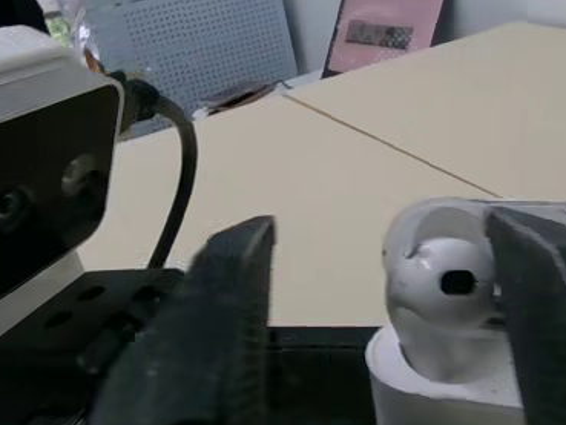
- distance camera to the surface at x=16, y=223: 4.6 in.
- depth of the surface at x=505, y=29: 31.6 in.
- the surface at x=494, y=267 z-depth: 3.3 in.
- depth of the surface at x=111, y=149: 5.3 in.
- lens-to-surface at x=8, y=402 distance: 5.0 in.
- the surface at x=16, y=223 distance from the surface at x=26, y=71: 1.1 in.
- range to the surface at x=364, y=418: 4.5 in.
